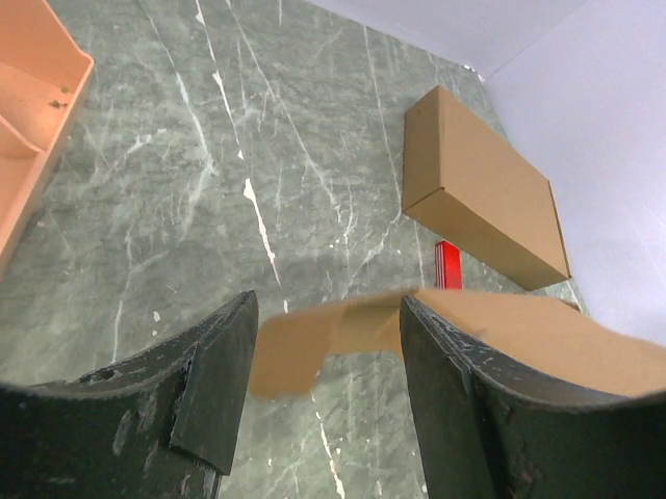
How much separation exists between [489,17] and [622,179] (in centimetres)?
35.8

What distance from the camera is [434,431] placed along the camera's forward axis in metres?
0.10

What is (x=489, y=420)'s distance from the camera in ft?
0.23

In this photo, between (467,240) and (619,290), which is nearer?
(467,240)

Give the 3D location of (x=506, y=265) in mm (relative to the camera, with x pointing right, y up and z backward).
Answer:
(233, -18, -543)

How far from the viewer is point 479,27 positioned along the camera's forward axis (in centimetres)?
70.9

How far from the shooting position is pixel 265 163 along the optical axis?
0.38 m

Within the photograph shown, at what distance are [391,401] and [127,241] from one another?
25.3 centimetres

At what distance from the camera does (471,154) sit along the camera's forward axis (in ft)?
1.67

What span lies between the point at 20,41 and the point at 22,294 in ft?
0.52

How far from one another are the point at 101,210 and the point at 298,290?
159 mm

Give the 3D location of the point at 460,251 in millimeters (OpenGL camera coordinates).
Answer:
(165, 2, -523)

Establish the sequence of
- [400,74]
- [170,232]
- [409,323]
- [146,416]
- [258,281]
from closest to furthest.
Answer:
[146,416], [409,323], [170,232], [258,281], [400,74]

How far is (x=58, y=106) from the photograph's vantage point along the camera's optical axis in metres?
0.28

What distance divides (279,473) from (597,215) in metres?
0.71

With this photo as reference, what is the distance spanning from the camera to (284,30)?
18.83 inches

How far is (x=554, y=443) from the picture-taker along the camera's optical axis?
0.05 m

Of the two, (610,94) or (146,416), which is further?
(610,94)

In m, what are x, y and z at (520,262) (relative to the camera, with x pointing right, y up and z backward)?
(0.247, -0.013, -0.531)

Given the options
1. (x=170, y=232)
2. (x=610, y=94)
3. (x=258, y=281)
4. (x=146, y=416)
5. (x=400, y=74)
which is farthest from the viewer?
(x=610, y=94)

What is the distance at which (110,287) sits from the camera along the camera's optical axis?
25.9 centimetres

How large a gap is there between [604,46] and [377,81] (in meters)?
0.44

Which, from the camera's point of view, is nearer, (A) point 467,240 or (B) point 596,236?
(A) point 467,240
